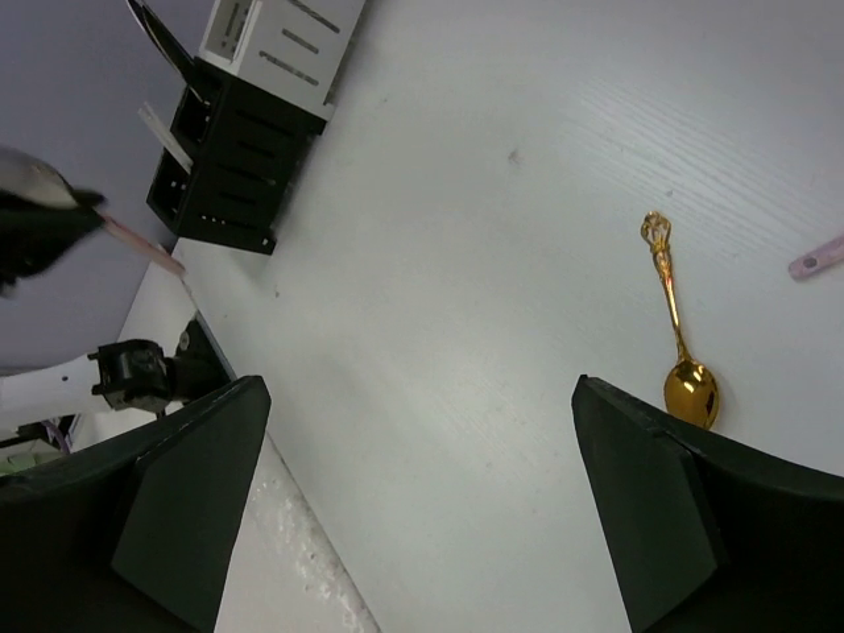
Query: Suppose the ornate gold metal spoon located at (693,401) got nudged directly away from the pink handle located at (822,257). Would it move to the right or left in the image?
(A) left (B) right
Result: A
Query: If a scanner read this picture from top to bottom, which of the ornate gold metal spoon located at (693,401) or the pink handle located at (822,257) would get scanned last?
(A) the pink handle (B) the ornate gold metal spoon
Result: B
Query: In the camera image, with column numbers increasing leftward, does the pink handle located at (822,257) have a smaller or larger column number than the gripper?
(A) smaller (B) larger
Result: A
